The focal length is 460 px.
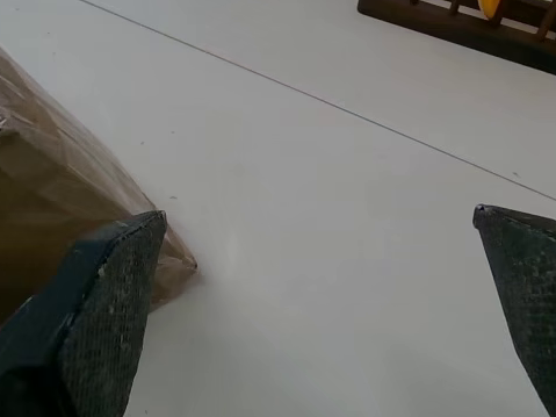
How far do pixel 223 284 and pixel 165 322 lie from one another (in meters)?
0.029

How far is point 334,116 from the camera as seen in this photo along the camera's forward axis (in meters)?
0.297

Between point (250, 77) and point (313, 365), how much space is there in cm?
21.6

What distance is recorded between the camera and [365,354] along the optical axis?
175mm

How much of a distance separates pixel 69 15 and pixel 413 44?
29.3 cm

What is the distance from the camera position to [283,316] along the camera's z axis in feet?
0.617

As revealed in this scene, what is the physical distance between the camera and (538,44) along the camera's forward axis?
367mm

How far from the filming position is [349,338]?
18.1 centimetres

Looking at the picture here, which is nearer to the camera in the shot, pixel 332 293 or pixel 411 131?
pixel 332 293

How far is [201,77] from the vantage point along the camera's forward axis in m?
0.318

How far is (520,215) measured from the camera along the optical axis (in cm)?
9.2

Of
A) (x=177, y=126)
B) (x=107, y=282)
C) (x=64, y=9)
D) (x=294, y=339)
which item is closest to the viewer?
(x=107, y=282)

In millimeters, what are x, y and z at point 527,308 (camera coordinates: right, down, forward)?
(45, 18, 85)

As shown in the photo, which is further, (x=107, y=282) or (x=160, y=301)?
(x=160, y=301)

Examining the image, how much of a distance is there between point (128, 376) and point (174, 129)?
209 mm

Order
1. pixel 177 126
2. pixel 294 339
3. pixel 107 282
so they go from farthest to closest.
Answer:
1. pixel 177 126
2. pixel 294 339
3. pixel 107 282

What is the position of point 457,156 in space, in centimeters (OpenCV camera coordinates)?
(10.9, -3.2, 27.7)

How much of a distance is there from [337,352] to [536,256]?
0.108m

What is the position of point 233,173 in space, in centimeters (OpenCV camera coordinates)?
(-2.4, -1.9, 24.8)

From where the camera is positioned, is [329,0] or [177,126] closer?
[177,126]

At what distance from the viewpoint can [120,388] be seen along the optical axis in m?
0.077

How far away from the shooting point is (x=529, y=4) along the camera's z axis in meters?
0.427

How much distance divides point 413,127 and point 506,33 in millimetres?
165
